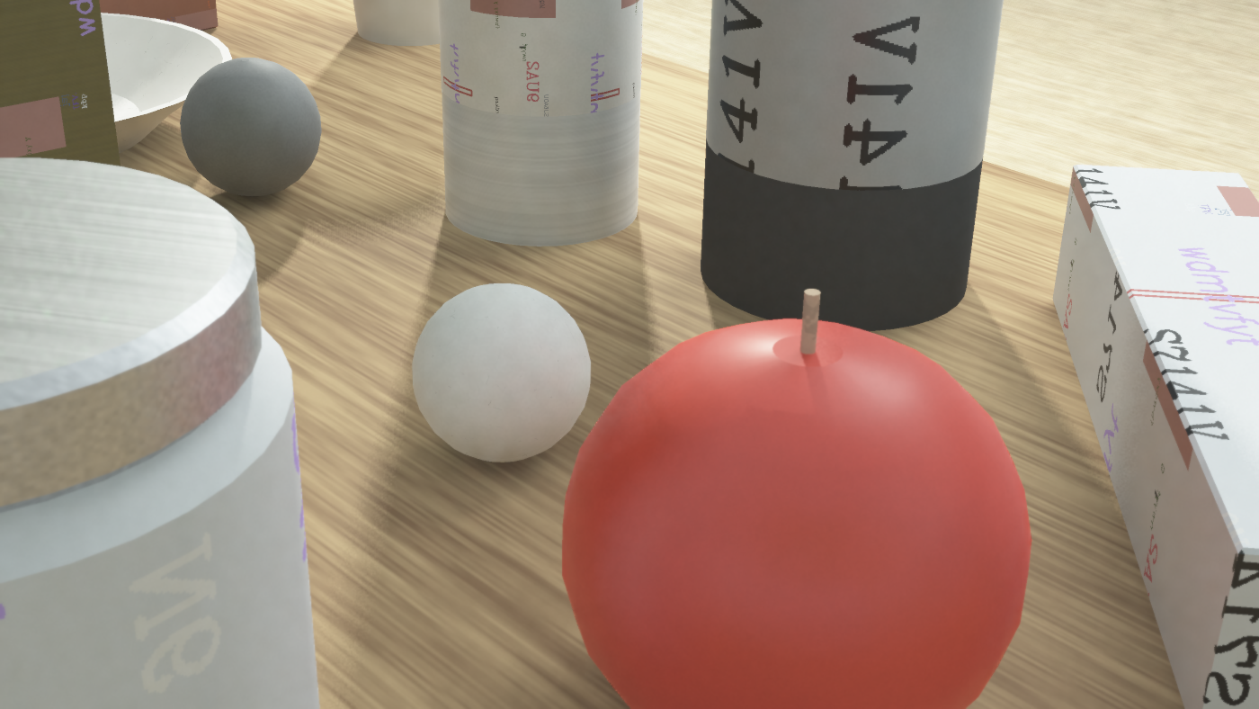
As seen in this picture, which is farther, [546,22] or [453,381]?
[546,22]

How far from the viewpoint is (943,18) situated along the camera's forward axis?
1.282 feet

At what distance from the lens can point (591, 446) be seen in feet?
0.852

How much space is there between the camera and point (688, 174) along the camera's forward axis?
0.530 m

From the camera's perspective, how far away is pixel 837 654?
0.232 meters

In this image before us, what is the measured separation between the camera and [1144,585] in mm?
322

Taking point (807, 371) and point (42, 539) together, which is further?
point (807, 371)

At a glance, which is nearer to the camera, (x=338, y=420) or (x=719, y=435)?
(x=719, y=435)

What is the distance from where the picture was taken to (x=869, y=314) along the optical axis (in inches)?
16.64

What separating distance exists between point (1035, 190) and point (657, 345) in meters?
0.174

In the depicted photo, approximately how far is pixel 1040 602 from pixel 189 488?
7.55 inches

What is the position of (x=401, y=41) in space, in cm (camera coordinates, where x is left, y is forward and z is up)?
(9.4, 65.8, 12.9)

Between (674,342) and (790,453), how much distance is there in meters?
0.183

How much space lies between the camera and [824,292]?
420mm

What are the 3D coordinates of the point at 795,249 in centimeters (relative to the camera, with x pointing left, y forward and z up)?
(-4.3, 41.8, 2.7)

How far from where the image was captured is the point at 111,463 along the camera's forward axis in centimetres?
17.2

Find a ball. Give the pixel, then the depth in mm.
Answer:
(501, 372), 336 mm

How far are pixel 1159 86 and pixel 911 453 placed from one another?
291.0 cm
